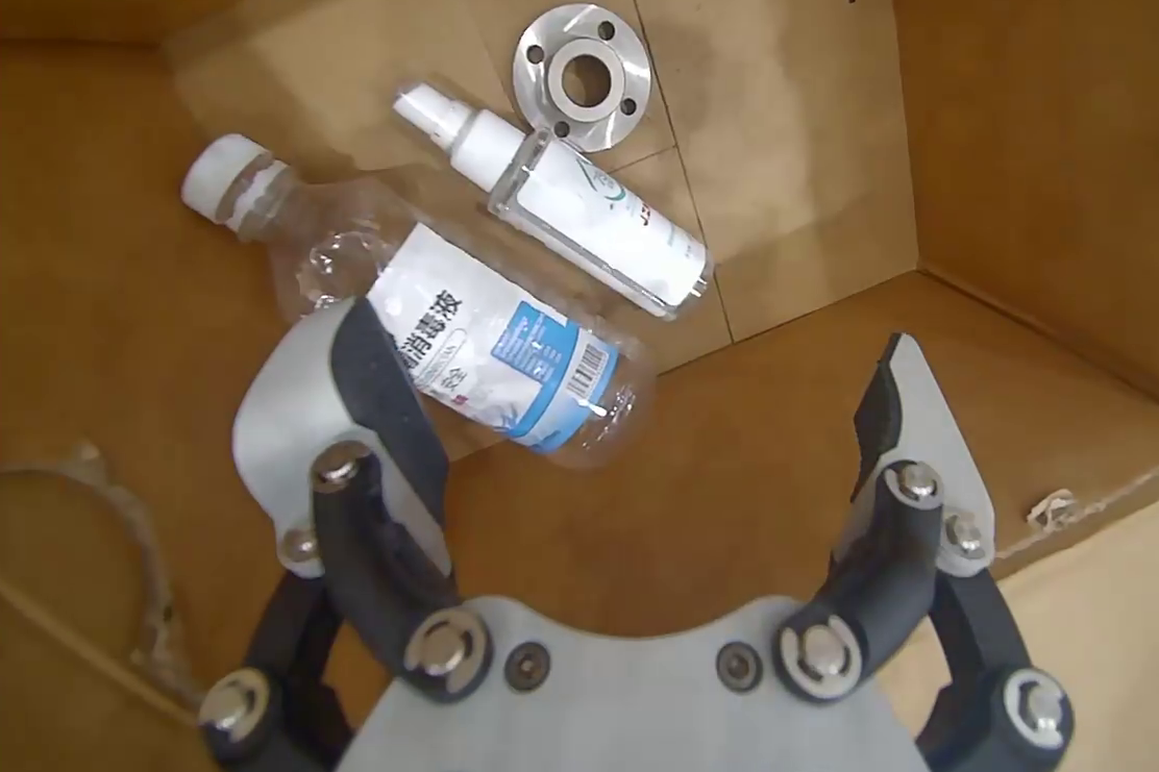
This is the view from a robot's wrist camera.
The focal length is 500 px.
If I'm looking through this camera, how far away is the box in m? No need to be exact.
0.18

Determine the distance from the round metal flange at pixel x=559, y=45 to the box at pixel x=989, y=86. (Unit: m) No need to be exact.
0.17

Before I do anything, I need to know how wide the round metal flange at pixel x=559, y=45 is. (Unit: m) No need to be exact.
0.06

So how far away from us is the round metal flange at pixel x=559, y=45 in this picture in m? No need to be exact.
0.19

